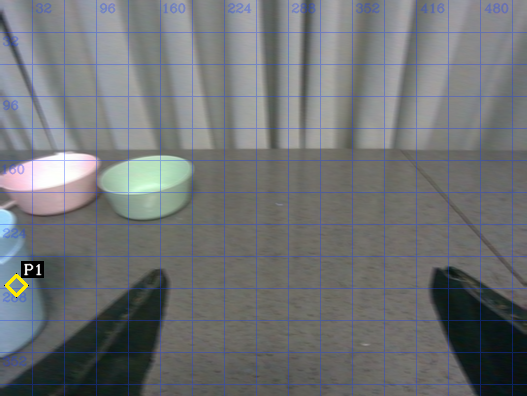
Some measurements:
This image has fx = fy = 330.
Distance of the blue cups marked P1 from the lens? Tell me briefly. Around 237 millimeters.
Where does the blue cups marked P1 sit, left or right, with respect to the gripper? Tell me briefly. Left!
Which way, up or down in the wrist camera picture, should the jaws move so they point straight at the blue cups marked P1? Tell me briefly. Camera frame says down.
